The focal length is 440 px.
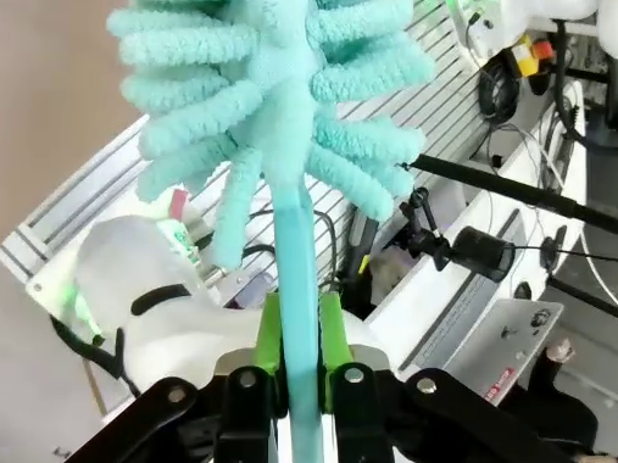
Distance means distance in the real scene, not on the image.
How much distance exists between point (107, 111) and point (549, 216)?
1.09 meters

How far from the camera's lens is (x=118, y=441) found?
85 mm

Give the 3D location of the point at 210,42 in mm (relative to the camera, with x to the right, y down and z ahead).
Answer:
(-22, -41, 89)

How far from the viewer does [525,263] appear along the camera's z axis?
42.04 inches

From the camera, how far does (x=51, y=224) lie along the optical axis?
479mm

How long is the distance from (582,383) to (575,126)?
1.77 meters

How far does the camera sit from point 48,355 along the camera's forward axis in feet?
4.10

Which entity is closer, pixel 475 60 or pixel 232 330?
pixel 232 330

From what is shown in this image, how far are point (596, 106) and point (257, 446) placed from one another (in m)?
2.95

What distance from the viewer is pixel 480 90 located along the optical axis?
2.852ft

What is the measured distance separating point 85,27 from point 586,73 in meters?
2.62

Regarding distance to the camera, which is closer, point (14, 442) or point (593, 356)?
point (14, 442)

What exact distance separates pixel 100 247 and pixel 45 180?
0.16m

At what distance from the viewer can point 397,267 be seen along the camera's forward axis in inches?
32.22

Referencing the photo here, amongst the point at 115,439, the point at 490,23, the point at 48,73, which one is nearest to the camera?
the point at 115,439

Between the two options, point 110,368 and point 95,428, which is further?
point 95,428

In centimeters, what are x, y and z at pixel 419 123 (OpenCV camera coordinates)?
(20.8, -20.1, 79.5)

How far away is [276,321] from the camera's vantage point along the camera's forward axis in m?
0.13

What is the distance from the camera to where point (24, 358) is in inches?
47.38

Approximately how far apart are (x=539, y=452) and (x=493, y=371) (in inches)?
34.56

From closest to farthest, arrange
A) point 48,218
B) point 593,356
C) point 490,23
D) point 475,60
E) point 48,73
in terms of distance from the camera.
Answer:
point 48,73
point 48,218
point 490,23
point 475,60
point 593,356

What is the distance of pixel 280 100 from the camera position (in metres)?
0.10

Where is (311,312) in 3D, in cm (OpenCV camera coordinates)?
(0.1, 2.1, 11.1)
